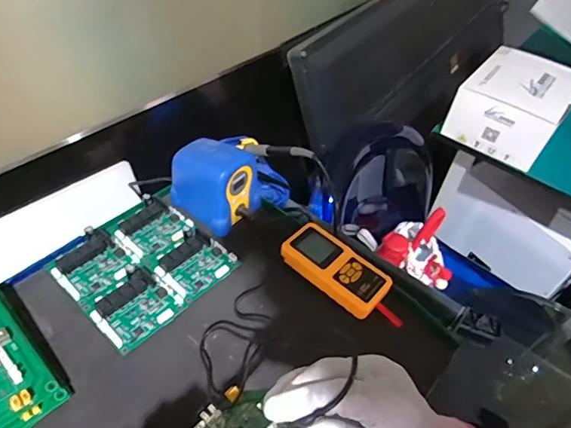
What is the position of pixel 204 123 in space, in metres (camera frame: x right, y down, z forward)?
(-0.299, -0.330, 1.591)

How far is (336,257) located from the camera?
22.98 inches

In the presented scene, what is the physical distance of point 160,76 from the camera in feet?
5.028

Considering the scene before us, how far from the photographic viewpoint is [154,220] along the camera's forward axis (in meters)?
0.632

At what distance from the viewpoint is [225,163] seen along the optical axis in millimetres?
581

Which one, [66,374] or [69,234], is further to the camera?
[69,234]

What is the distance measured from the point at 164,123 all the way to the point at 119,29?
1.108 ft

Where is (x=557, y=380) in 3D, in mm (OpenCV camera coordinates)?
(730, 447, 1191)

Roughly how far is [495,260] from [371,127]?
23.90 inches

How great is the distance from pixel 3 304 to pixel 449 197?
43.83 inches

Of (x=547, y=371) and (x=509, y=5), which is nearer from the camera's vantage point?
(x=547, y=371)

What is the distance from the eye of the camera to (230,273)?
1.915ft

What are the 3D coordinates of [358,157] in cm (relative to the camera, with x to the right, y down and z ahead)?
(17.4, -13.4, 104.6)

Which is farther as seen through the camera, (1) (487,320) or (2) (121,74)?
(2) (121,74)

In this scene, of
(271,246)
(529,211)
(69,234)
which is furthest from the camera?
(529,211)

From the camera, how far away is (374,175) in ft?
3.435

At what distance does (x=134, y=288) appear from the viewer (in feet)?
1.770

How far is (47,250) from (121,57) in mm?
896

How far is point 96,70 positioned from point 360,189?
1.035m

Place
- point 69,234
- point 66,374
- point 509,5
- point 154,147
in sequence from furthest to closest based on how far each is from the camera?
point 509,5 → point 154,147 → point 69,234 → point 66,374

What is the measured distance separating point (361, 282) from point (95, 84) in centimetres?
133.2

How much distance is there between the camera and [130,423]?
0.445m

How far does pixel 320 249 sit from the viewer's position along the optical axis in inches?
23.06
